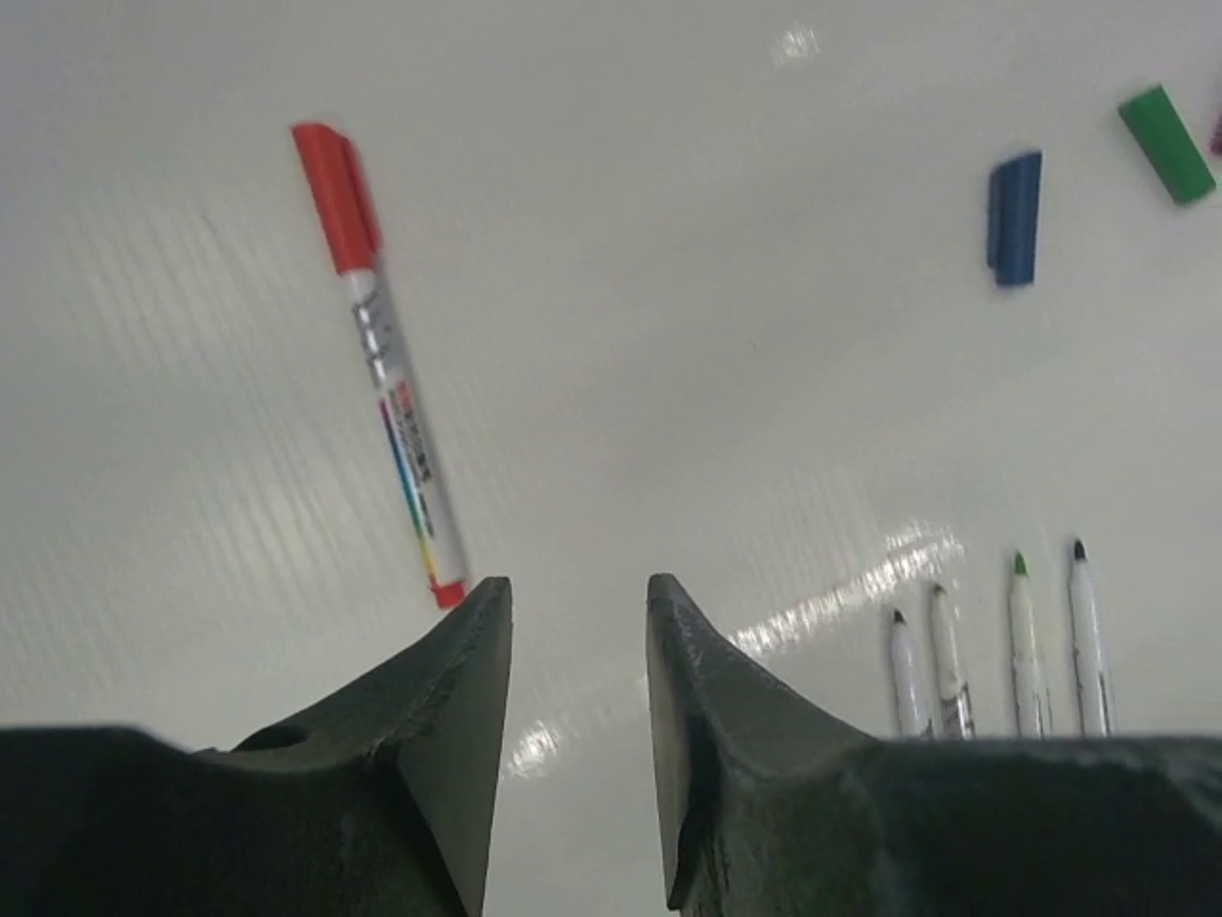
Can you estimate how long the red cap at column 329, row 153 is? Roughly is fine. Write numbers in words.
Four centimetres.
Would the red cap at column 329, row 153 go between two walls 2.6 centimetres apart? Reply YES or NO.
YES.
